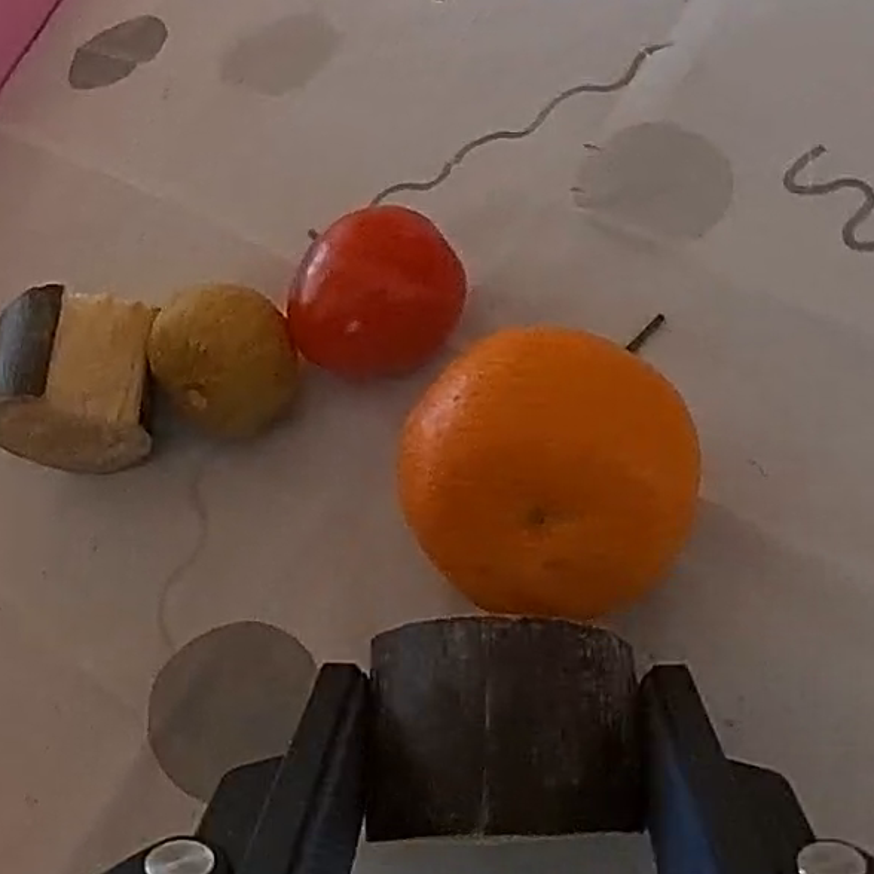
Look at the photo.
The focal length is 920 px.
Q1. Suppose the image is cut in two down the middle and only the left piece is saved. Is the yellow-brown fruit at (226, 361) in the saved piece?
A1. yes

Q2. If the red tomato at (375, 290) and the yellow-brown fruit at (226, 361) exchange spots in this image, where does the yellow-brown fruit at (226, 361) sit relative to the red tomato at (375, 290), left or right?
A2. right

